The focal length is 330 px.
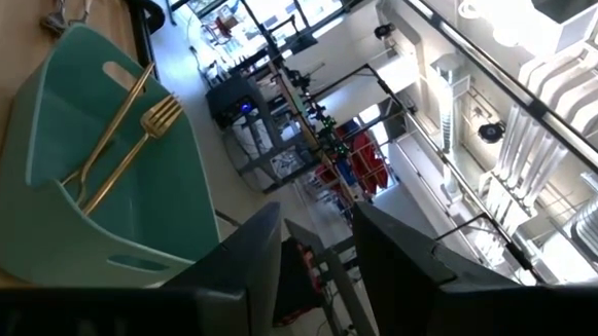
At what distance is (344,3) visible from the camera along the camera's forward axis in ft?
13.603

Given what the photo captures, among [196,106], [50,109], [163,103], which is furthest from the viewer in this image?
[196,106]

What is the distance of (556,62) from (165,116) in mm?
2960

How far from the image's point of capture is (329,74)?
430.5 centimetres

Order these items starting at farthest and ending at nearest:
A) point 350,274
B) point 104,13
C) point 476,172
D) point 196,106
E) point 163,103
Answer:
point 476,172, point 196,106, point 350,274, point 104,13, point 163,103

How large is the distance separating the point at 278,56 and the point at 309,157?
1213 mm

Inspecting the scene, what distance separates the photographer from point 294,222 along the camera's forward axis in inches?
172.04

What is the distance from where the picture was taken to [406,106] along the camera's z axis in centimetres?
439.0

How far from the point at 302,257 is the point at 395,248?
7.985ft

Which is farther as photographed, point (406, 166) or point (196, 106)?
point (406, 166)

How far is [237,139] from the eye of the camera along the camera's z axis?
3.777 meters

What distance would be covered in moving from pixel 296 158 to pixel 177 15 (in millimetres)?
2309

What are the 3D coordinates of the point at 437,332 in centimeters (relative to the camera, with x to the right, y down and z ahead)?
(2.5, 3.0, 6.2)

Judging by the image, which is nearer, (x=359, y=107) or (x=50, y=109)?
(x=50, y=109)

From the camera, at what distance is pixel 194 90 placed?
348.0 cm

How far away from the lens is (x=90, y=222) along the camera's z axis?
16.8 cm

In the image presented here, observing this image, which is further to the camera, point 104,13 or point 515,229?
point 515,229

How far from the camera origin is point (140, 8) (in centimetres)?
61.9

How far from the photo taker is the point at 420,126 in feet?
14.385

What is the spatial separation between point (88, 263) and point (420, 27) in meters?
4.418

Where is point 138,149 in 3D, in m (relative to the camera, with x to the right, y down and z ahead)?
(-0.146, -0.017, 0.302)

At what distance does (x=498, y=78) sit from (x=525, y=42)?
1.280 feet

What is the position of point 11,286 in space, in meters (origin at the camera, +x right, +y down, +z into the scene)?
(-0.170, 0.070, 0.195)
